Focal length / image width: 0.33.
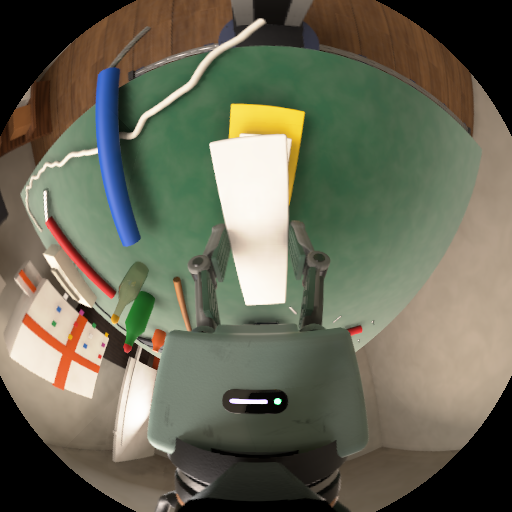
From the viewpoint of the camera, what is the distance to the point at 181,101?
154 mm

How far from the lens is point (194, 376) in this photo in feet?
0.139

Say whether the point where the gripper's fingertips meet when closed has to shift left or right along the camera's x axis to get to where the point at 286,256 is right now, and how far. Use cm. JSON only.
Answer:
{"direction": "right", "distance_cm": 2.5}

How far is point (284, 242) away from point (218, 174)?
7.6 cm

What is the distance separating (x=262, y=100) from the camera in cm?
16.2

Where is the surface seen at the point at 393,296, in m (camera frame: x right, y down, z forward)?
(0.513, 0.151, 0.477)

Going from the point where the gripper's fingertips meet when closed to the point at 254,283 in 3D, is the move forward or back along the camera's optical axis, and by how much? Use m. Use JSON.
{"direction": "forward", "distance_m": 0.042}

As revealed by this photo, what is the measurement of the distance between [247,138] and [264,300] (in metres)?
0.168

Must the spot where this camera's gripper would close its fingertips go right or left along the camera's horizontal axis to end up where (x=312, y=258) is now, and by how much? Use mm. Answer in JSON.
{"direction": "right", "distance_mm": 32}

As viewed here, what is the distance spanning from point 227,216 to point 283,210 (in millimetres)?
42

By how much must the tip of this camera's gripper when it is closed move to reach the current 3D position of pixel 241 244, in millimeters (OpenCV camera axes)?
(-14, 1, 8)

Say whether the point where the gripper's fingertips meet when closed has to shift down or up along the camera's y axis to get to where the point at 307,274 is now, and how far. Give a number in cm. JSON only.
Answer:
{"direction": "down", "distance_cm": 2.2}

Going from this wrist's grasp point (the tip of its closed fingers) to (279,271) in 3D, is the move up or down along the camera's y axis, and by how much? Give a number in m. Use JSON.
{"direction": "down", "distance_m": 0.026}

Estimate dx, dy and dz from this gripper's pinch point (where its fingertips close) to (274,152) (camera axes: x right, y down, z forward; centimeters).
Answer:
(1.0, -5.5, -4.2)

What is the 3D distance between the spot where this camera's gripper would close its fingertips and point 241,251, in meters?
0.021

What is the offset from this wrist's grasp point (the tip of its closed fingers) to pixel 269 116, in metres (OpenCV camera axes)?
(0.014, -0.156, 0.019)

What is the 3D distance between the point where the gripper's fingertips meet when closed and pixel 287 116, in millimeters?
162

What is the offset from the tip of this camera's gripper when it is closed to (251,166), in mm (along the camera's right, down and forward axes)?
(-5, -48, -35)

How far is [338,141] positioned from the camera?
19.5 centimetres

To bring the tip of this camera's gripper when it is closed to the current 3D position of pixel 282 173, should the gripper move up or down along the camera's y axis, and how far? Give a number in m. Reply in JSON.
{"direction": "up", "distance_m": 0.045}
